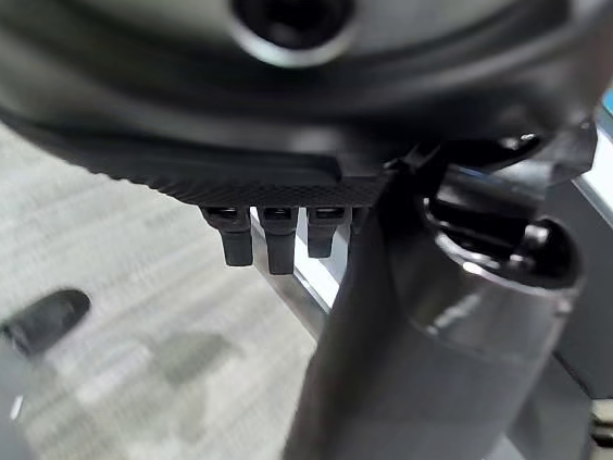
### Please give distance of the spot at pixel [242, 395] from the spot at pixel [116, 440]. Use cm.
19.4

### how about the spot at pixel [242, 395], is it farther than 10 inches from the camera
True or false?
True

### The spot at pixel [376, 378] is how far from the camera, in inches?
2.8

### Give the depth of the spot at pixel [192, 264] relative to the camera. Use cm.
65.1

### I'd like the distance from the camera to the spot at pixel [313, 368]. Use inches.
3.7

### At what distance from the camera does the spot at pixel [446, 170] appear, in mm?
65

